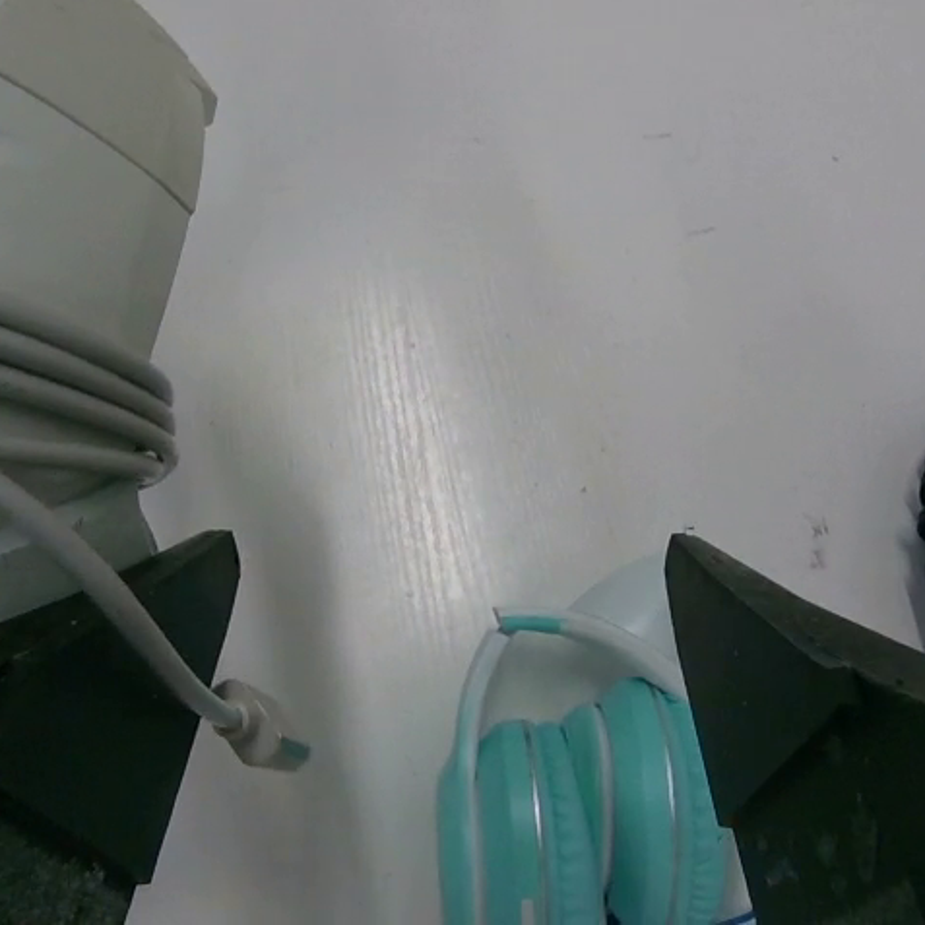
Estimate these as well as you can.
fingertip distance (the teal headphones)	15 cm
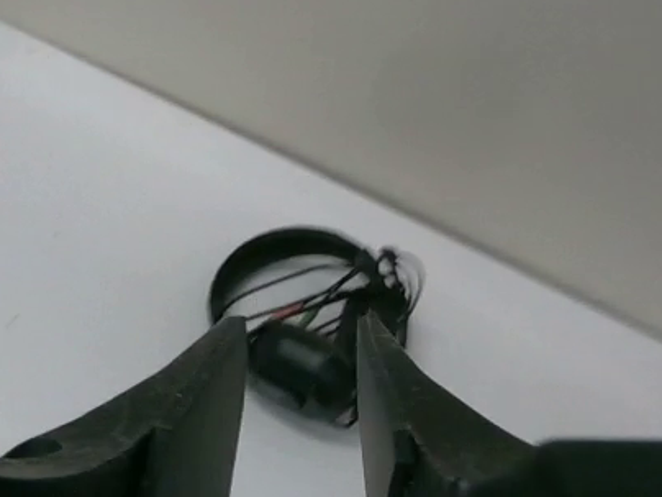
fingertip distance (the headphones)	33 cm
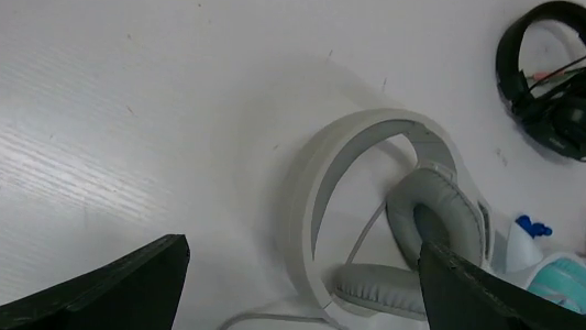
fingertip distance (the headphones at (577, 117))	44 cm
